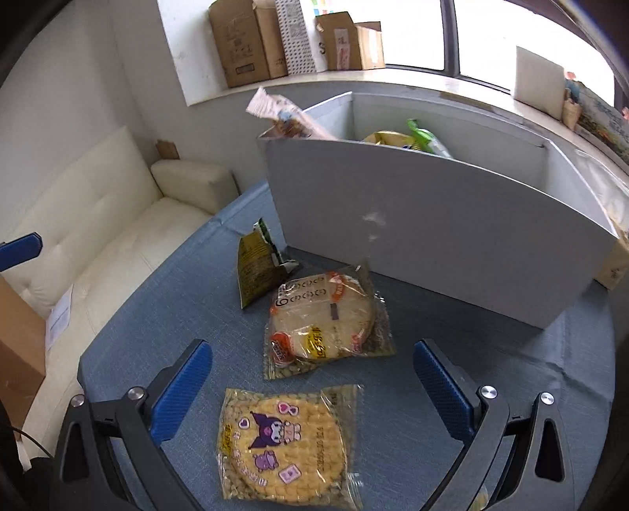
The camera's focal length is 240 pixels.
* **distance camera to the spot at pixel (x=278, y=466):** 4.4 inches
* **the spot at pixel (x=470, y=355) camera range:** 5.9 inches
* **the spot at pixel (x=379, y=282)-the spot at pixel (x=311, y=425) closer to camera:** The spot at pixel (x=311, y=425)
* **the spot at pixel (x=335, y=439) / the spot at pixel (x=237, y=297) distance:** 6.0 inches
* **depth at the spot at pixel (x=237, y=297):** 8.7 inches
